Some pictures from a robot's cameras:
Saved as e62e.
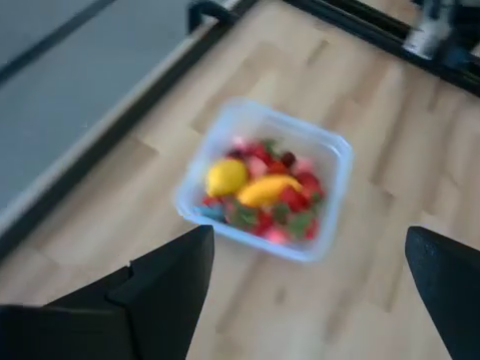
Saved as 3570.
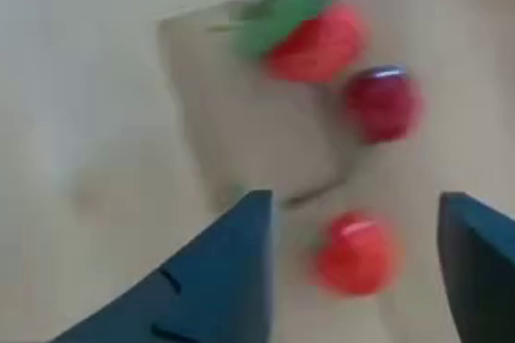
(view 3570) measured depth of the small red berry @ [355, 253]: 18.8 cm.
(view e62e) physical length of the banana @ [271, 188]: 7.6 cm.
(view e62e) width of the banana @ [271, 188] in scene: 3.9 cm.
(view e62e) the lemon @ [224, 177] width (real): 5.5 cm.
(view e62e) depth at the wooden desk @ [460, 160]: 57.1 cm.
